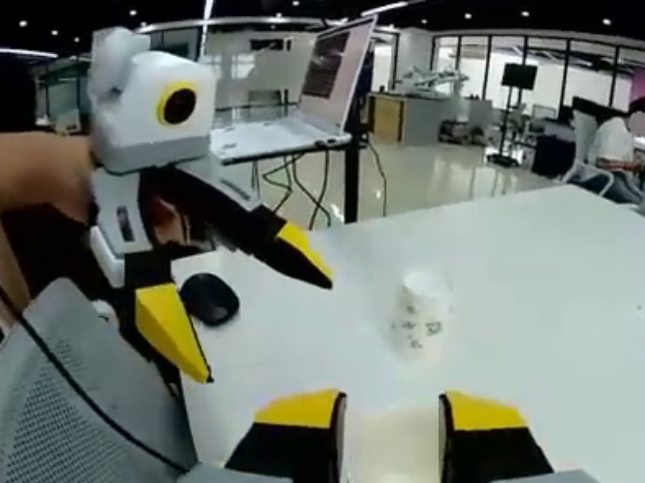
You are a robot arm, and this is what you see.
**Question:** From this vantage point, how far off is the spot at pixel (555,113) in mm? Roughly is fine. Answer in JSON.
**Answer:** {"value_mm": 3886}

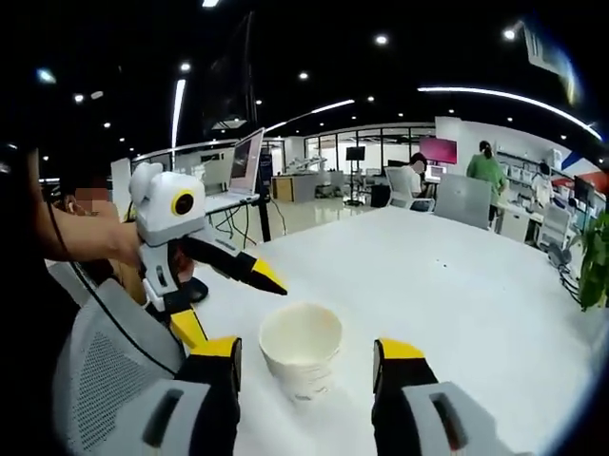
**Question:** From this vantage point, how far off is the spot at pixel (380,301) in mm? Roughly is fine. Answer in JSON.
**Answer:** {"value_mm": 354}

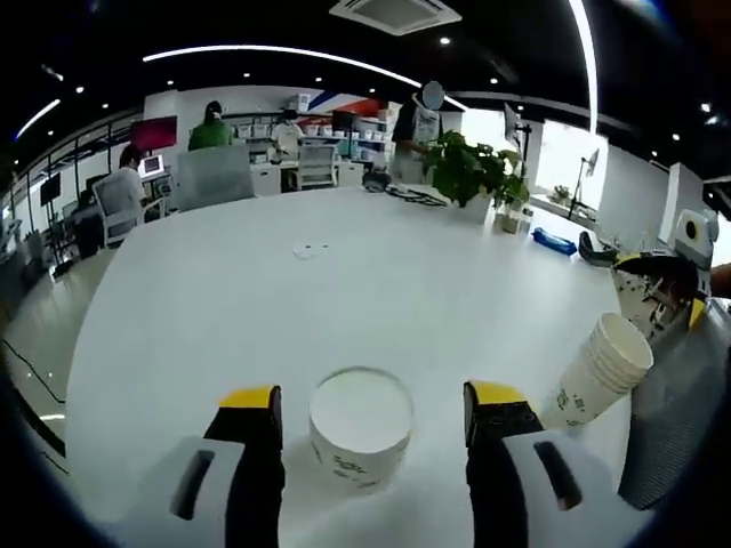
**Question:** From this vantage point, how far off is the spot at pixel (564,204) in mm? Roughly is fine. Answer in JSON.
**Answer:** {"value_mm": 2779}

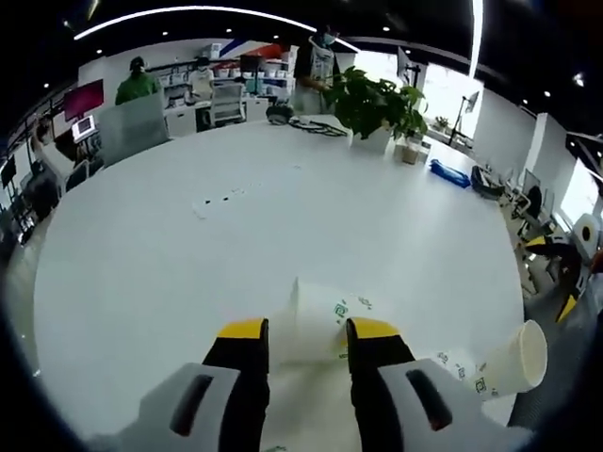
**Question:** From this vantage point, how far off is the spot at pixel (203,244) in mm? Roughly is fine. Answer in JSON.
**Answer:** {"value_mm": 243}

